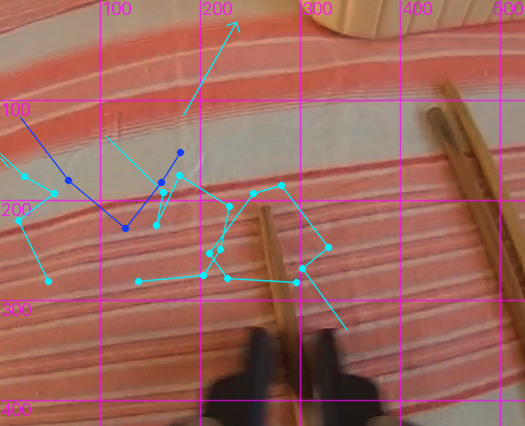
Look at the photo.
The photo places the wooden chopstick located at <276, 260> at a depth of 0.131 m.
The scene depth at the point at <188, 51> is 0.164 m.
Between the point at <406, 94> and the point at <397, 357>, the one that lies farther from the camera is the point at <406, 94>.
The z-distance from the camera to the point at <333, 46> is 0.163 m.
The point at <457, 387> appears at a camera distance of 0.114 m.
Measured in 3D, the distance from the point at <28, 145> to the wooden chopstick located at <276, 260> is 0.105 m.
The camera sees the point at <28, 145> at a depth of 0.151 m.
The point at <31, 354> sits 0.122 m from the camera.
